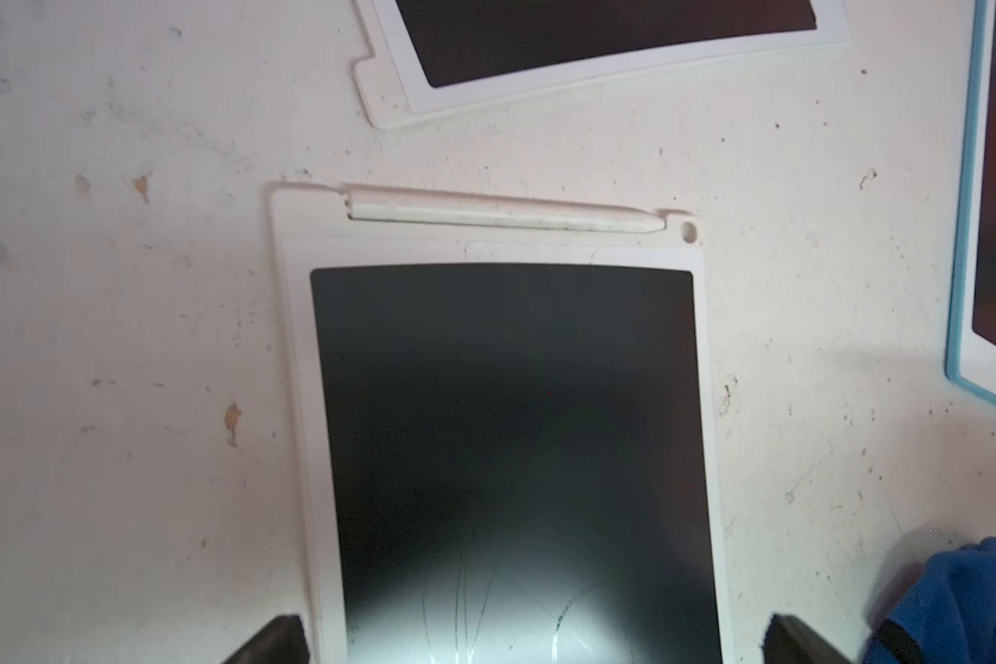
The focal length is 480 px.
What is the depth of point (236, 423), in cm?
13.1
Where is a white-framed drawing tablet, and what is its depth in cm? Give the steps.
Pixel: (510, 426)
Opposite edges: (302, 514), (716, 478)
Size in the image = sqrt((716 - 302)^2 + (514 - 478)^2) = 416 px
Actual size: about 15.0 cm
Depth = focal length * actual size / size in the image = 480 * 15.0 / 416 = 17.3 cm
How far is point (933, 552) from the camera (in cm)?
24.9
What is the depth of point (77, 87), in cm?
12.2
